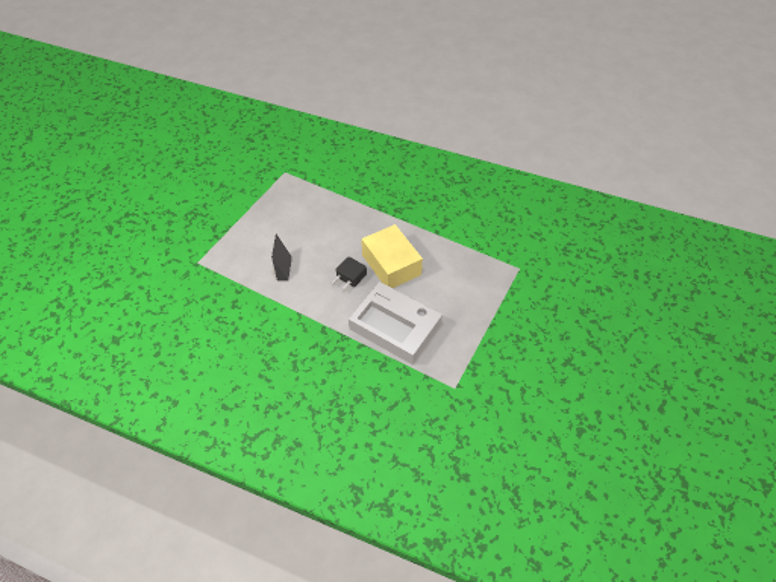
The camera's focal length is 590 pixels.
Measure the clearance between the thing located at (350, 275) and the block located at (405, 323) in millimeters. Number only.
33

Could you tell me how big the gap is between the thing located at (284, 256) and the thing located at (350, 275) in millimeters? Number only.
67

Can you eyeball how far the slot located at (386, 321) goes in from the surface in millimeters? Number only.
14

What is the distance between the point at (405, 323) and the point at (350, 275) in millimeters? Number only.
111

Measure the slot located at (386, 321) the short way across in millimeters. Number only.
36

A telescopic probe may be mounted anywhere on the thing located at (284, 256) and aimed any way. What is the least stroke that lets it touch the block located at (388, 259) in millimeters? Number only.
107

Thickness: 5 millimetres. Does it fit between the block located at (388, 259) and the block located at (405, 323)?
yep

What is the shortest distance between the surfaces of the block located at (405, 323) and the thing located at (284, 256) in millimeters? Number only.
124

